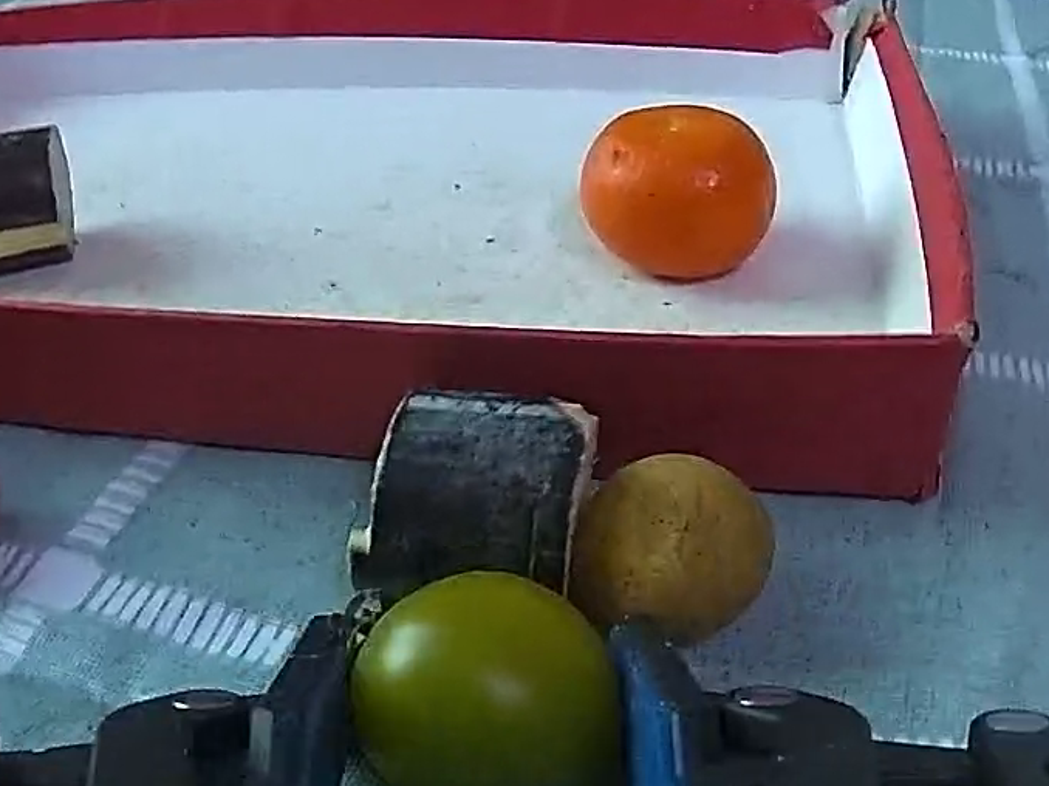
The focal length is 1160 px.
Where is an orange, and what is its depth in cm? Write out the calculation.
Pixel: (678, 186)
Edges: (579, 193), (775, 193)
Size in pixels = 775 − 579 = 196 px
Real size ≈ 4.5 cm
Depth = focal length × real size ÷ size in pixels = 1160 × 4.5 ÷ 196 = 26.6 cm
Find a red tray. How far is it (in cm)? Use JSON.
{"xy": [325, 192], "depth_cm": 30.8}
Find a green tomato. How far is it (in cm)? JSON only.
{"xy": [480, 689], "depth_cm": 12.1}
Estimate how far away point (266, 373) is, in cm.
20.4
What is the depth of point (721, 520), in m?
0.166
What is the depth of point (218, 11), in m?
0.368
